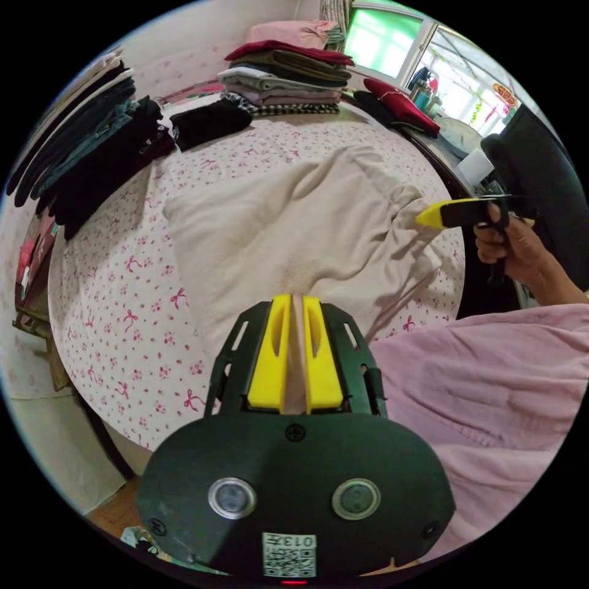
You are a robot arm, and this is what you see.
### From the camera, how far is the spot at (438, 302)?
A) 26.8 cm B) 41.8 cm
A

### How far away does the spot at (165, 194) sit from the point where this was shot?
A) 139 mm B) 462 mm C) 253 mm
C

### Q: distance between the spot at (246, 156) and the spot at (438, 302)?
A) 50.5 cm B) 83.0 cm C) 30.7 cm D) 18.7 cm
A

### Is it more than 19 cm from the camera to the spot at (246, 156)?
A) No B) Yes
B

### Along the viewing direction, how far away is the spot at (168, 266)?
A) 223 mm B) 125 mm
A

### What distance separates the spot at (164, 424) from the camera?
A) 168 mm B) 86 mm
A

